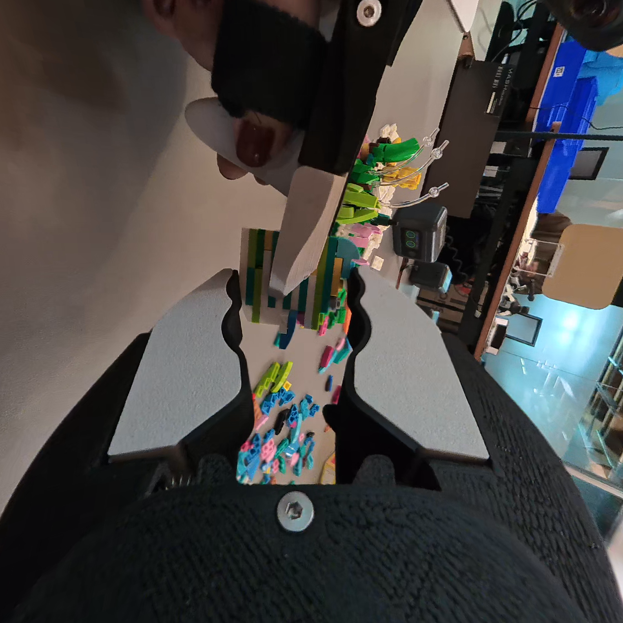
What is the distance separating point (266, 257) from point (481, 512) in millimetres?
100

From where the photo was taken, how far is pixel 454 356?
0.286ft

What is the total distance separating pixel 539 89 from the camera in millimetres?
1332

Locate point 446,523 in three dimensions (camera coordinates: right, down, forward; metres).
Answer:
(0.020, 0.032, 0.052)

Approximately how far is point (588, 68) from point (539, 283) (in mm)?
1092

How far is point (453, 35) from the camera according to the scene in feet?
1.32

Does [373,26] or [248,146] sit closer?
[373,26]

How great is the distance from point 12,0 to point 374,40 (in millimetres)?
115

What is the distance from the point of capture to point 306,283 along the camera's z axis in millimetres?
129

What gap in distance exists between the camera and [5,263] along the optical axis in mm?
109

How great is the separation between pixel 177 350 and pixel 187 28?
101 millimetres

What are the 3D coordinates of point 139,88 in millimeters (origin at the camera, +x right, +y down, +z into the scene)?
(-74, -96, 125)

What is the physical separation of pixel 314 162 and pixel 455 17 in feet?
1.60

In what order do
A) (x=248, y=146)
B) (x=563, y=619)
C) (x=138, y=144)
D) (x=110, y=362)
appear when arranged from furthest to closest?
1. (x=110, y=362)
2. (x=138, y=144)
3. (x=248, y=146)
4. (x=563, y=619)

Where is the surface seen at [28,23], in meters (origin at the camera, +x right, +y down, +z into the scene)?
(-0.093, -0.094, 0.093)

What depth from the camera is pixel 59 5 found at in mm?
97

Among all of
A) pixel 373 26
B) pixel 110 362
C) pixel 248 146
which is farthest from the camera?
pixel 110 362

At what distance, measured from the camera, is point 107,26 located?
0.11 m

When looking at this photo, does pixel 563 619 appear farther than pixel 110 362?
No

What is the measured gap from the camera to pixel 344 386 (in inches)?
3.11

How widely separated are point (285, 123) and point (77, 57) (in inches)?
3.51

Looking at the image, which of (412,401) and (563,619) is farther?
(412,401)

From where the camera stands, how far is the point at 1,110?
0.10 meters
